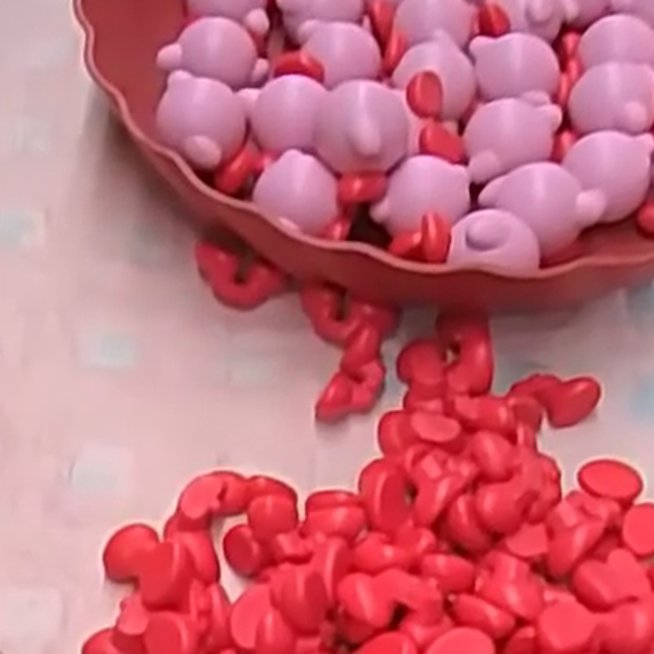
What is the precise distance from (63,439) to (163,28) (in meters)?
0.165

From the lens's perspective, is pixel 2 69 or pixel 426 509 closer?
pixel 426 509

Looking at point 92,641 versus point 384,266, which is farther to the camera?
point 384,266

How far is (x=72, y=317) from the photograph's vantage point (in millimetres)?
371

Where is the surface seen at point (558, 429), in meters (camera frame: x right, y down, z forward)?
(0.069, 0.031, 0.355)

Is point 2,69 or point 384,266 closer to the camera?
point 384,266

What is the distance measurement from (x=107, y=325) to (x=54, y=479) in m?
0.058

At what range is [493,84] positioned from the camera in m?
0.421

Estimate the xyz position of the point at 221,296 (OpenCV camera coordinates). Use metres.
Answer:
(-0.034, -0.009, 0.378)

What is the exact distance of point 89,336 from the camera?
36.7 cm

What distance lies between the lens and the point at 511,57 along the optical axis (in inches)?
16.61

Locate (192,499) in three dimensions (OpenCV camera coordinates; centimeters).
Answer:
(-3.6, 4.6, 31.5)

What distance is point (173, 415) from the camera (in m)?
0.351

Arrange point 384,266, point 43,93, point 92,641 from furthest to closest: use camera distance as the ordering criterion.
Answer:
point 43,93 → point 384,266 → point 92,641

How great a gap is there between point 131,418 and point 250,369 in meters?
0.040

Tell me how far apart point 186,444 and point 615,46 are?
0.680 feet

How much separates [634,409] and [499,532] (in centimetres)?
7.1

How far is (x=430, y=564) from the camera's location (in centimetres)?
29.3

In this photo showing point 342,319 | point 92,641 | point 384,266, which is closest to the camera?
point 92,641

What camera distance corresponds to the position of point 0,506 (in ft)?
1.073

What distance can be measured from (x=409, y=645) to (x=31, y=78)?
10.05 inches

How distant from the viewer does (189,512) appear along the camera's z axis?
314 millimetres

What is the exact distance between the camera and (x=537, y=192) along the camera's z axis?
375 millimetres
